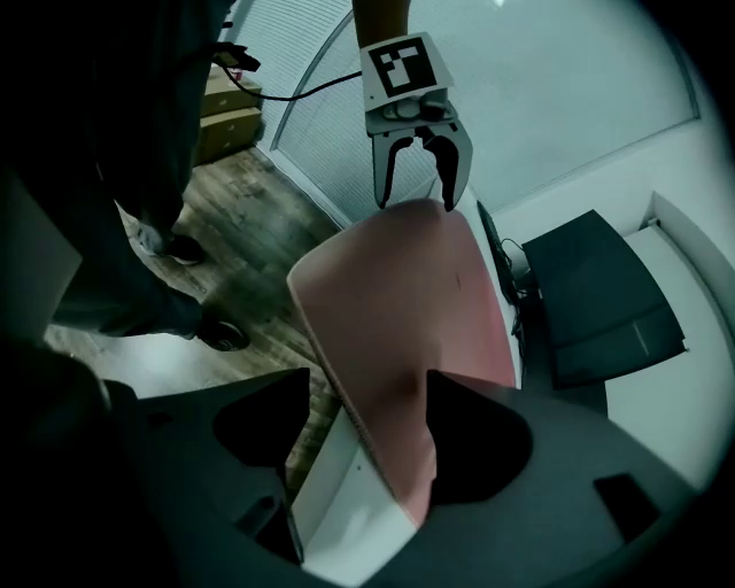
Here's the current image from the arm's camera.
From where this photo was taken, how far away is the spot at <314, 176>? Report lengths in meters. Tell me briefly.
0.94 m, roughly.
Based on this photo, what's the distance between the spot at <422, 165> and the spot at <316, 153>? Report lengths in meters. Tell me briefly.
Around 0.60 m.
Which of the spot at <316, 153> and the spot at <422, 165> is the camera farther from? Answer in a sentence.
The spot at <316, 153> is deeper.
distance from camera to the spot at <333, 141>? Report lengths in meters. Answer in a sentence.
I'd estimate 0.74 m.
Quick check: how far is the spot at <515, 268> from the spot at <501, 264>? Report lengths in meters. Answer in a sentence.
I'd say 0.39 m.
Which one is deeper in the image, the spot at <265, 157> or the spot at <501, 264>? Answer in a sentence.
The more distant is the spot at <265, 157>.
